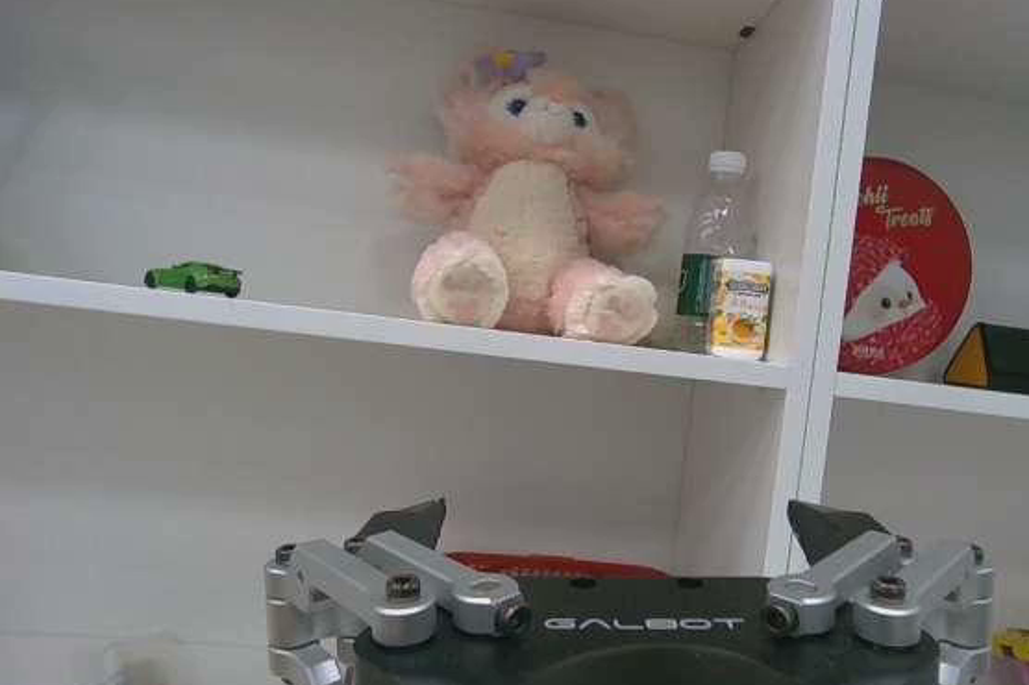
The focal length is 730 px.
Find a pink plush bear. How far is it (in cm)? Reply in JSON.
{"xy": [532, 202], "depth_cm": 62.8}
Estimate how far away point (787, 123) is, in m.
0.60
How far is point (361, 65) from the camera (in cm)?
71.9
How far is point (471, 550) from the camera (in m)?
0.75
